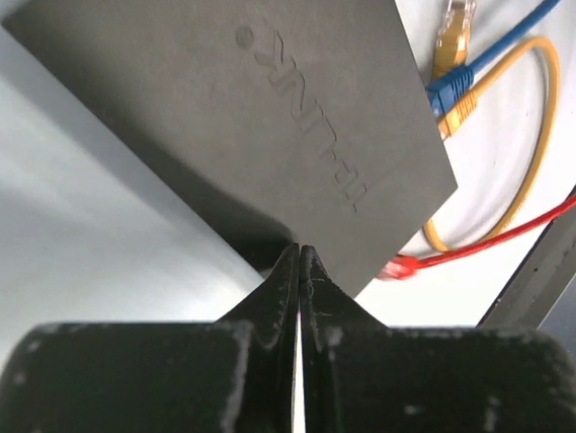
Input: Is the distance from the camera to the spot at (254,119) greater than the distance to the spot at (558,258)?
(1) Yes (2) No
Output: 2
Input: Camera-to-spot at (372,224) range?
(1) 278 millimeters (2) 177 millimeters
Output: 2
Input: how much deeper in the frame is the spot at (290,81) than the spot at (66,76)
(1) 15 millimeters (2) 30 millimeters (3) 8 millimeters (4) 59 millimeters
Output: 2
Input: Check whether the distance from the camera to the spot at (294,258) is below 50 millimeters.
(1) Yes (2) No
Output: 2
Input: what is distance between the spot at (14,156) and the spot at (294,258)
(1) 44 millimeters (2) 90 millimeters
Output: 2
